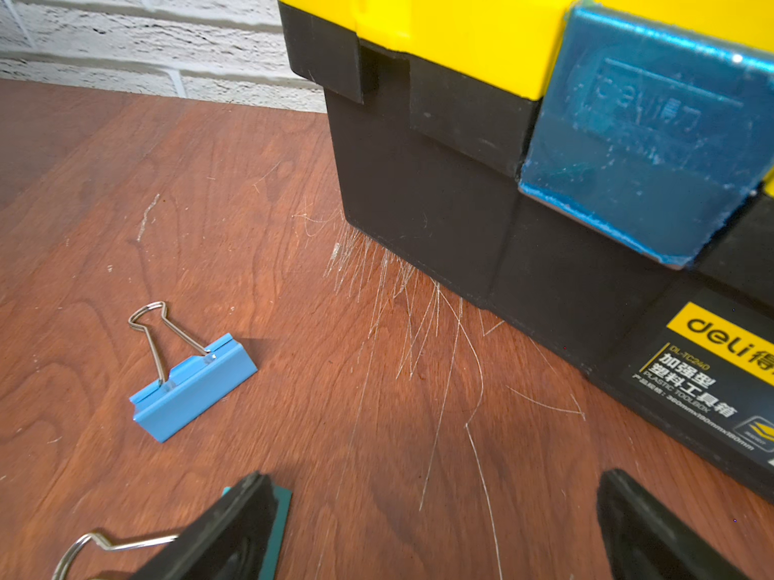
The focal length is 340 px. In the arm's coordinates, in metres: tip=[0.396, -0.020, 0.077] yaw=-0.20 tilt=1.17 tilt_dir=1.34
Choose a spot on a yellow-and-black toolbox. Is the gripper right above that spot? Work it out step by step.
Yellow-and-black toolbox: at (492, 183)
Going straight down, the gripper lands at: (426, 533)
Error right in the picture ≈ 0.021 m
Error up in the picture ≈ 0.110 m
Picture right, in the arm's axes = (cos(yaw), sin(yaw)) = (cos(-0.20), sin(-0.20)) = (0.980, -0.199)
Picture up, in the arm's axes = (-sin(yaw), cos(yaw)) = (0.199, 0.980)
Move = error right × picture right + error up × picture up = 0.021 × (0.980, -0.199) + 0.110 × (0.199, 0.980) = (0.042, 0.104) m
New position = tip + move = (0.396, -0.020) + (0.042, 0.104) = (0.438, 0.084) m
Length of the move = √(0.042² + 0.104²) = 0.112 m
Lined up (within 0.02 m)? 0.112 ≥ 0.02, so no
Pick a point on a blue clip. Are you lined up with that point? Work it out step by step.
Blue clip: at (192, 386)
Going straight down, the gripper lands at: (426, 533)
Error right in the picture ≈ -0.114 m
Error up in the picture ≈ 0.051 m
Picture right, in the arm's axes = (cos(yaw), sin(yaw)) = (cos(-0.20), sin(-0.20)) = (0.980, -0.199)
Picture up, in the arm's axes = (-sin(yaw), cos(yaw)) = (0.199, 0.980)
Move = error right × picture right + error up × picture up = -0.114 × (0.980, -0.199) + 0.051 × (0.199, 0.980) = (-0.102, 0.073) m
New position = tip + move = (0.396, -0.020) + (-0.102, 0.073) = (0.294, 0.053) m
Length of the move = √((-0.102)² + 0.073²) = 0.125 m
Lined up (within 0.02 m)? 0.125 ≥ 0.02, so no
